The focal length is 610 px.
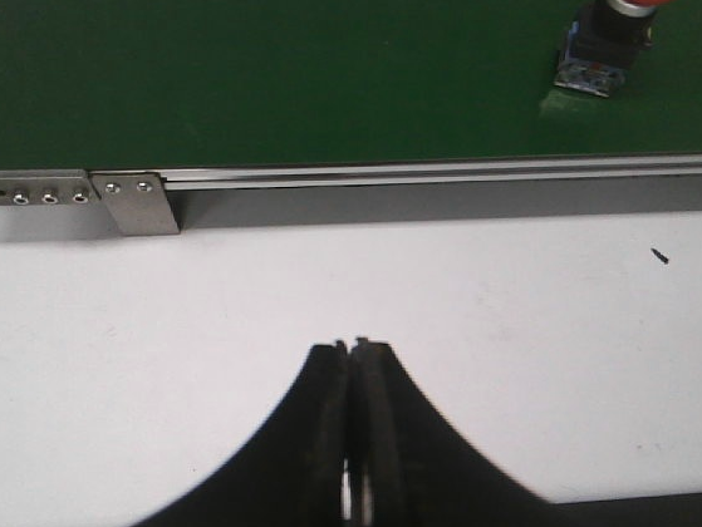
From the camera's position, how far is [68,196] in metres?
0.32

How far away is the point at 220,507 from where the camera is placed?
0.210 feet

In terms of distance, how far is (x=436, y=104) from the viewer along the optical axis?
342mm

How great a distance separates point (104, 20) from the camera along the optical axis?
1.140 feet

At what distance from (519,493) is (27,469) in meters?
0.32

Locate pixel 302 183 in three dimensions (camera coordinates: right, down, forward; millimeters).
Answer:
(-26, -43, 331)

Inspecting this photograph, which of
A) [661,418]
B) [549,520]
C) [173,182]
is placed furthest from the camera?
[661,418]

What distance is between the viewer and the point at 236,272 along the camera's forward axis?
36.6cm

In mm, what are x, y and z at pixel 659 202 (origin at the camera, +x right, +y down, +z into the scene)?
(202, -40, 406)

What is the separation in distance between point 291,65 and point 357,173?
0.250 feet

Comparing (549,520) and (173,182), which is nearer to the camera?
(549,520)

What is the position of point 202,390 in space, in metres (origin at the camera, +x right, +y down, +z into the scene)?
(-0.080, 0.069, 0.337)

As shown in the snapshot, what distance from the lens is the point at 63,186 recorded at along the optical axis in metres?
0.31

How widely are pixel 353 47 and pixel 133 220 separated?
16.1 cm

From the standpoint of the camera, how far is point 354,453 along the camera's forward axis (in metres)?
0.10

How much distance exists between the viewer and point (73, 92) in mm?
328

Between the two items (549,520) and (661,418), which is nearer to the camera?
(549,520)

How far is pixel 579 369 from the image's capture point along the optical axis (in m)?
0.36

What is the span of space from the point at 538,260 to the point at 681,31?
0.537ft

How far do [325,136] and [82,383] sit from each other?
0.611 ft

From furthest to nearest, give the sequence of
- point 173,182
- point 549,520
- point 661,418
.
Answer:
point 661,418 → point 173,182 → point 549,520

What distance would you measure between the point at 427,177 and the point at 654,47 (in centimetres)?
16.7

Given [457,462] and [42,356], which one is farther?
[42,356]
